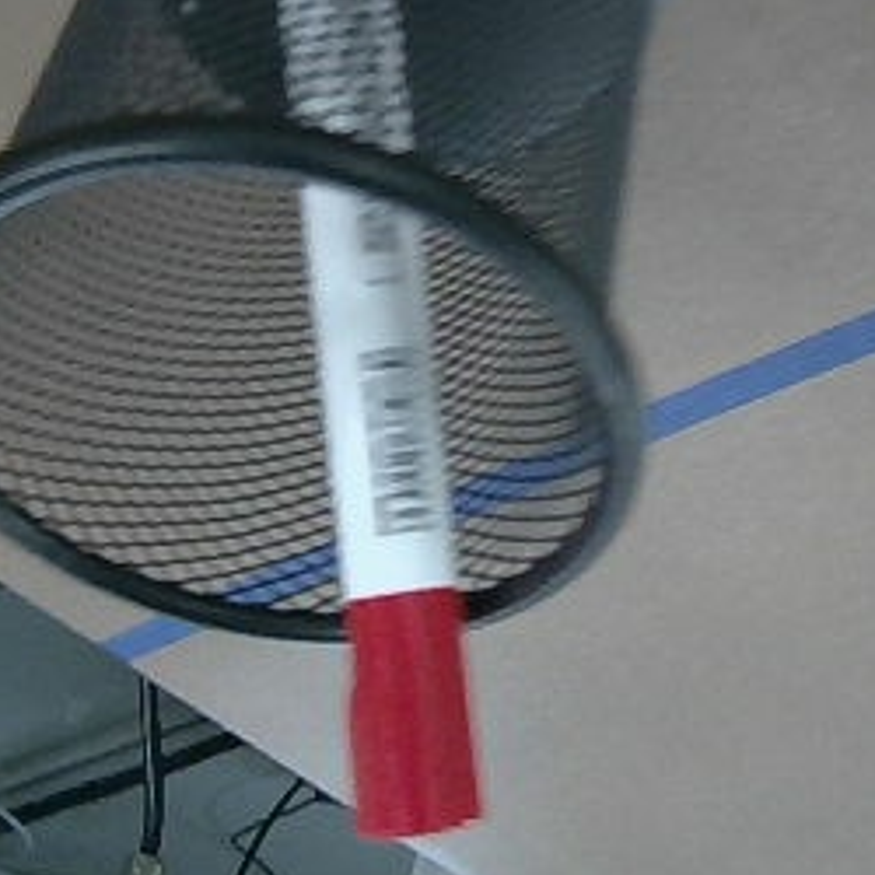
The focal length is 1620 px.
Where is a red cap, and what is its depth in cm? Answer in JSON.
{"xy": [411, 747], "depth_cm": 20.7}
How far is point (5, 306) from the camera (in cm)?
21.3
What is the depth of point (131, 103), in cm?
18.0
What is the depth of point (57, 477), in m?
0.225
